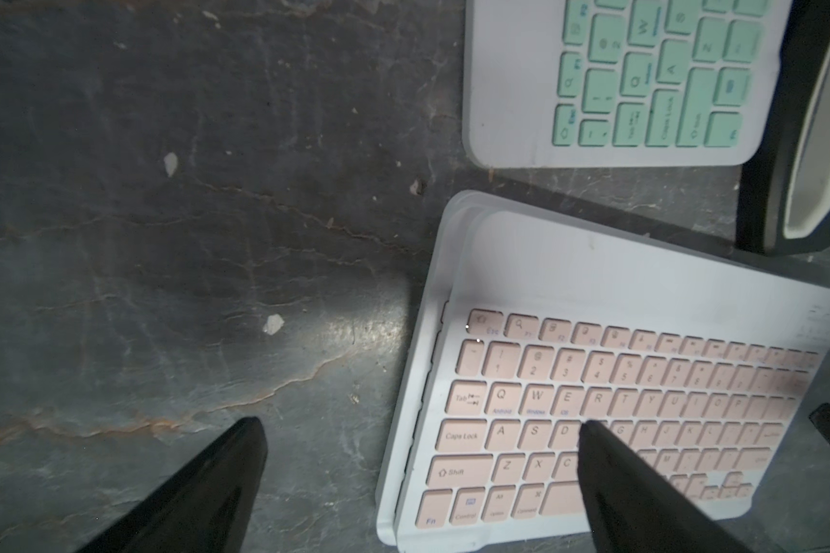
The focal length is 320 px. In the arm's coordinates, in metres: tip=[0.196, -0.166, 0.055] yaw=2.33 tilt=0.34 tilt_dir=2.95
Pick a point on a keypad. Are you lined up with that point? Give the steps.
Keypad: at (661, 38)
Spot straight below the gripper: (388, 355)
Gap right in the image ≈ 0.113 m
Gap up in the image ≈ 0.118 m
Image right, in the arm's axes = (cos(yaw), sin(yaw)) = (cos(2.33), sin(2.33)) = (-0.688, 0.725)
Image up, in the arm's axes = (-sin(yaw), cos(yaw)) = (-0.725, -0.688)
Move = gap right · image right + gap up · image up = 0.113 · (-0.688, 0.725) + 0.118 · (-0.725, -0.688) = (-0.163, 0.001) m
Target = tip + move = (0.196, -0.166) + (-0.163, 0.001) = (0.033, -0.165) m
Length of the move = √((-0.163)² + 0.001²) = 0.163 m
Lined up (within 0.02 m)? 0.163 ≥ 0.02, so no
